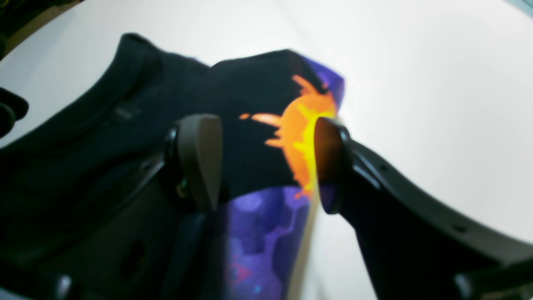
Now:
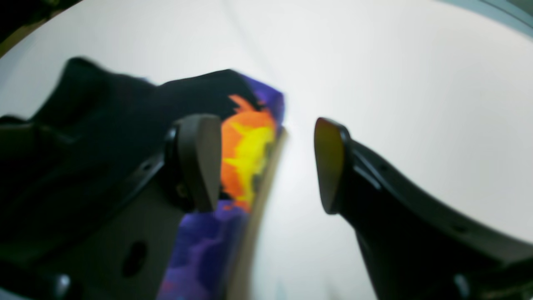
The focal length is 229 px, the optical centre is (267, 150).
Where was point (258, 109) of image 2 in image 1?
[322, 92]
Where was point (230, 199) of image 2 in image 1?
[299, 186]
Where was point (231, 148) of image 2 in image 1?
[298, 132]
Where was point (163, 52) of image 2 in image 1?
[208, 34]
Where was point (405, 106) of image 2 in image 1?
[477, 97]
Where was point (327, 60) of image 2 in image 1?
[385, 44]
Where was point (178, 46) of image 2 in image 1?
[223, 28]
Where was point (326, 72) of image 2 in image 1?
[385, 57]
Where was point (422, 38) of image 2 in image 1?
[493, 22]
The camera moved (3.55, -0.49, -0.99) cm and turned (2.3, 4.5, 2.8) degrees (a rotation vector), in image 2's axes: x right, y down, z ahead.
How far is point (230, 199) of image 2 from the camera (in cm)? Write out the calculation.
Match in image 1: (299, 186)
Lens distortion: small
Without the rotation = (299, 186) rotated by (-2.3, -4.5, -2.8) degrees = (283, 194)
Parallax in x = 283 - 230 = 53 px
Pixels from centre = 283 - 267 = 16 px
Depth = (focal length × move right - pixels from centre × move ahead) / parallax = (229 × 3.55 - 16 × (-0.99)) / 53 = (812.95 - (-15.84)) / 53 = 828.79 / 53 = 15.6 cm
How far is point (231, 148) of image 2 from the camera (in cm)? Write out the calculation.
Match in image 1: (298, 132)
Lens distortion: small
Without the rotation = (298, 132) rotated by (-2.3, -4.5, -2.8) degrees = (279, 140)
Parallax in x = 279 - 231 = 48 px
Pixels from centre = 279 - 267 = 12 px
Depth = (focal length × move right - pixels from centre × move ahead) / parallax = (229 × 3.55 - 12 × (-0.99)) / 48 = (812.95 - (-11.88)) / 48 = 824.83 / 48 = 17.2 cm
